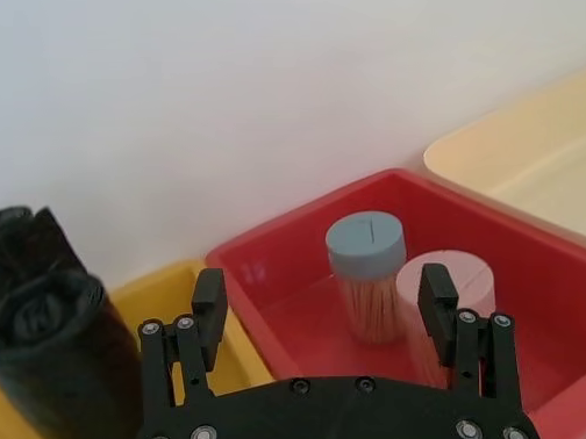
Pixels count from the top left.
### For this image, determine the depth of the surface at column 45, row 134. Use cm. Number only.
28.8

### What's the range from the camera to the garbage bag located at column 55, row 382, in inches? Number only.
5.7

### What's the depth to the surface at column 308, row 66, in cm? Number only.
34.9

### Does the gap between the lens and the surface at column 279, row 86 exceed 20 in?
No

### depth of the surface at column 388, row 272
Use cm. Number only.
27.8

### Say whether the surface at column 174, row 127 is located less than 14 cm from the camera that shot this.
No

